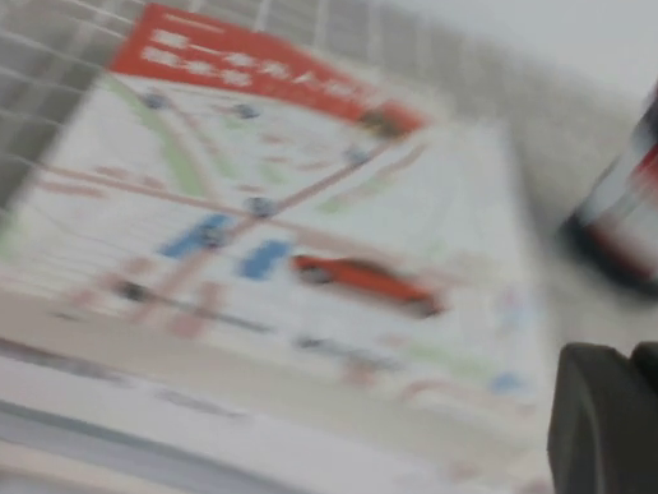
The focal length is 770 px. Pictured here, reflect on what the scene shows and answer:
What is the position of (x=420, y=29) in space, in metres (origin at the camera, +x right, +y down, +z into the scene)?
(0.087, -0.206, 0.734)

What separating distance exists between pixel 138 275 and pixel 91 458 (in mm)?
54

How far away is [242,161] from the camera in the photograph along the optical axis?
307 mm

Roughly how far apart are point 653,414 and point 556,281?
15.42 inches

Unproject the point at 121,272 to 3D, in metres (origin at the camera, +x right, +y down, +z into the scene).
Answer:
(-0.063, 0.008, 0.233)

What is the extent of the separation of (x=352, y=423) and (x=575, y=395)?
13.8cm

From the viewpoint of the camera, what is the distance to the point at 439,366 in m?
0.255

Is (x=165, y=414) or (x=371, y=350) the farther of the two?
(x=371, y=350)

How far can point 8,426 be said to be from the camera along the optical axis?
20.9cm

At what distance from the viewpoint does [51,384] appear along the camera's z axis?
21.3 cm

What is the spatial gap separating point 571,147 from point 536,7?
173 millimetres

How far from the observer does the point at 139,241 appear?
248 millimetres

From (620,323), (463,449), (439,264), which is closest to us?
(463,449)

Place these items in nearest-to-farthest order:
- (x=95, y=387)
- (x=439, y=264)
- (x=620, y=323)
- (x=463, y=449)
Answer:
(x=95, y=387), (x=463, y=449), (x=439, y=264), (x=620, y=323)

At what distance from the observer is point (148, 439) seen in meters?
0.213

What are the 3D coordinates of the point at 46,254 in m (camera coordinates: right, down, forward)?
(-0.083, 0.002, 0.227)

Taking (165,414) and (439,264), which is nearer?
(165,414)

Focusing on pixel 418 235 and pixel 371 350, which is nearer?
pixel 371 350

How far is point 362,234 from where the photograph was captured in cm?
29.6

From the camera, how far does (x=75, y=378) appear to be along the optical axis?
0.218m

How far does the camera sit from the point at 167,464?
0.714 feet

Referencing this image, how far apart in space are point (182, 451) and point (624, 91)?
0.703 metres

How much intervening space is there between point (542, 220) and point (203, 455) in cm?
36.4
